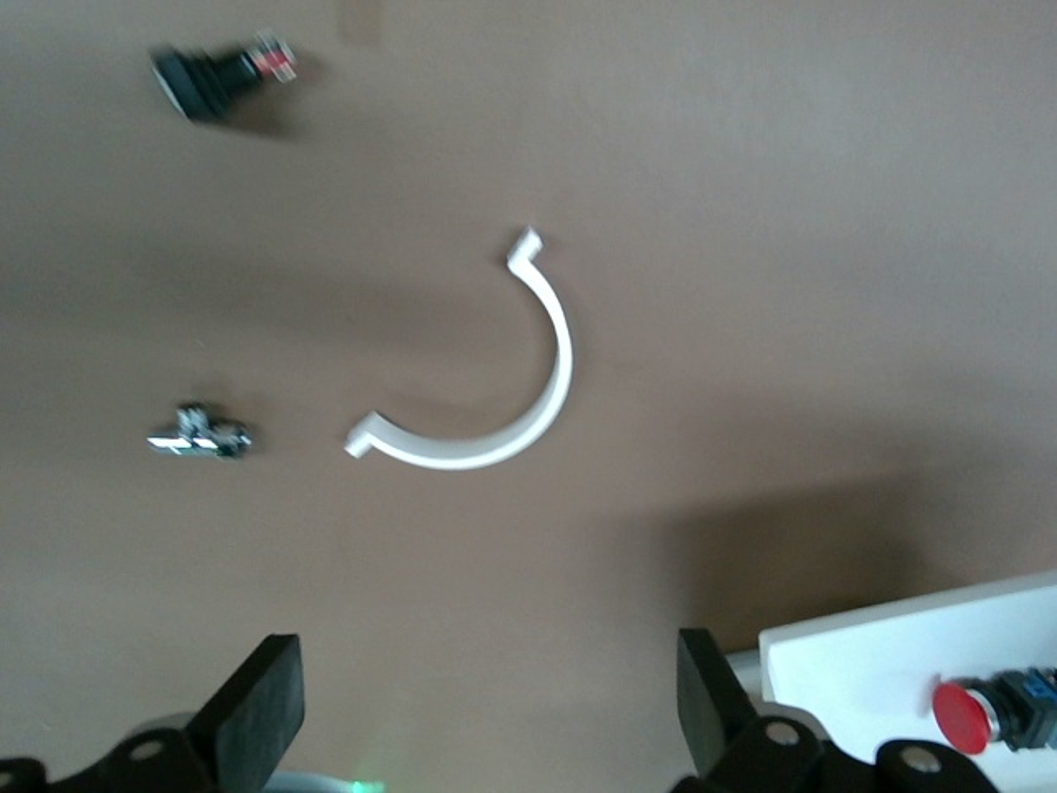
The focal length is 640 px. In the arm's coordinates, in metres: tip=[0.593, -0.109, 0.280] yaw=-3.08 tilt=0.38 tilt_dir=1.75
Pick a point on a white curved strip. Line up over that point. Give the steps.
White curved strip: pixel (375, 433)
Where the gripper would land: (495, 305)
Error right in the picture ~ -0.086 m
Error up in the picture ~ -0.085 m
Picture right, in the arm's axes = (cos(yaw), sin(yaw)) = (cos(-3.08), sin(-3.08)) = (-0.998, -0.062)
Picture up, in the arm's axes = (-sin(yaw), cos(yaw)) = (0.062, -0.998)
Move = error right * picture right + error up * picture up = -0.086 * (-0.998, -0.062) + (-0.085) * (0.062, -0.998) = (0.081, 0.090) m
Target = tip + move = (0.593, -0.109) + (0.081, 0.090) = (0.674, -0.019) m
Length of the move = sqrt(0.081**2 + 0.090**2) = 0.121 m
Lined up to begin with (within 0.02 m)? 0.121 >= 0.02, so no
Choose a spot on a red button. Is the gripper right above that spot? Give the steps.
Red button: pixel (963, 719)
Where the gripper would land: (495, 305)
Error right in the picture ~ 0.278 m
Error up in the picture ~ -0.225 m
Picture right, in the arm's axes = (cos(yaw), sin(yaw)) = (cos(-3.08), sin(-3.08)) = (-0.998, -0.062)
Picture up, in the arm's axes = (-sin(yaw), cos(yaw)) = (0.062, -0.998)
Move = error right * picture right + error up * picture up = 0.278 * (-0.998, -0.062) + (-0.225) * (0.062, -0.998) = (-0.291, 0.207) m
Target = tip + move = (0.593, -0.109) + (-0.291, 0.207) = (0.302, 0.098) m
Length of the move = sqrt((-0.291)**2 + 0.207**2) = 0.357 m
Lined up (within 0.02 m)? 0.357 >= 0.02, so no
